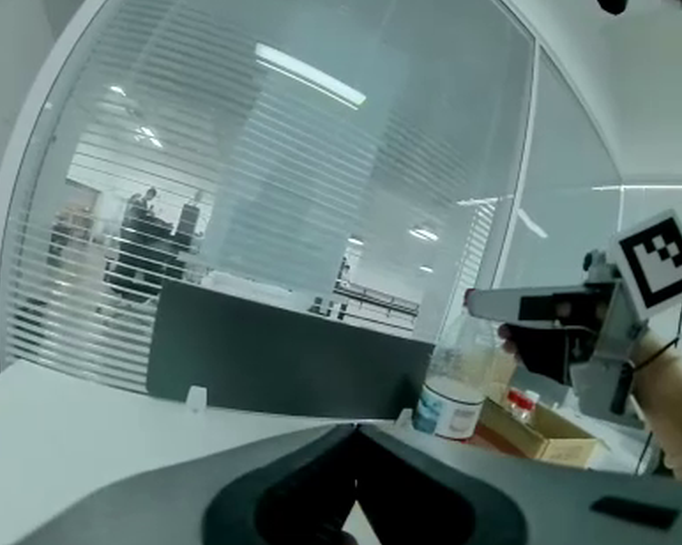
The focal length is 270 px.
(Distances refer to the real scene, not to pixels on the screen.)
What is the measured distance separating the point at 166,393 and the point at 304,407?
0.983 ft

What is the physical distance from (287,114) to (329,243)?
0.311 m

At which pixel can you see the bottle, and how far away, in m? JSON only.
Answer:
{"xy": [454, 388], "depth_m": 0.211}

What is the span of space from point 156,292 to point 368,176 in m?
0.542

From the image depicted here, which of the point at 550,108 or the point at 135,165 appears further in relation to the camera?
the point at 550,108

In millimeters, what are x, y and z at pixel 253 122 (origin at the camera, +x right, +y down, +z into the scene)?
(-188, -322, 525)

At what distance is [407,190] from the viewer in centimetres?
68.3

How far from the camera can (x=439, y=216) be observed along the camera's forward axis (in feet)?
2.387

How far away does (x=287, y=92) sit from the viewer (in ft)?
1.763

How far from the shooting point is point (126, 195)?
0.444m

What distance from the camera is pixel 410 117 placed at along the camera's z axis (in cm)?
65.4

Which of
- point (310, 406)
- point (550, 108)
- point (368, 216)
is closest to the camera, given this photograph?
point (310, 406)

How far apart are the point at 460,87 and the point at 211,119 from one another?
2.349ft

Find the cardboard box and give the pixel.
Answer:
(546, 434)

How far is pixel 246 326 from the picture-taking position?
0.501 meters

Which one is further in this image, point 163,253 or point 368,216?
point 368,216

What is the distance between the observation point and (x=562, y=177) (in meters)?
0.942

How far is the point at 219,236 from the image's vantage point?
53.5cm

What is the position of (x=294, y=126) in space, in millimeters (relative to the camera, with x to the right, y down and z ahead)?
(-106, -328, 559)
